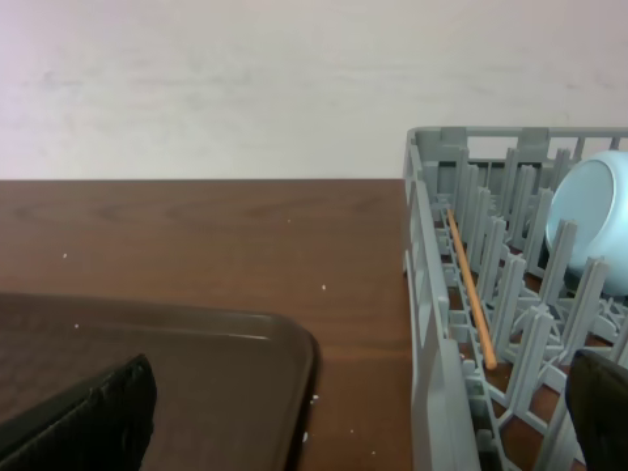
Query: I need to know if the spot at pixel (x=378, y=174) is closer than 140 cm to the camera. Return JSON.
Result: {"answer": true}
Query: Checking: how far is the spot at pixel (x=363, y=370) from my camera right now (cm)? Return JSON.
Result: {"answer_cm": 31.3}
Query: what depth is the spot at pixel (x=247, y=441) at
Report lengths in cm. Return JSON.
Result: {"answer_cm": 26.8}
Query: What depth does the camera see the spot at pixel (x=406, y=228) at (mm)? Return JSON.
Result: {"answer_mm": 423}
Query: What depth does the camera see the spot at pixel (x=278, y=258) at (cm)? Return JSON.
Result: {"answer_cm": 45.2}
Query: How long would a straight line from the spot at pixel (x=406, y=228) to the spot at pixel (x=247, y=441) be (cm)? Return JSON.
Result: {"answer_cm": 24.6}
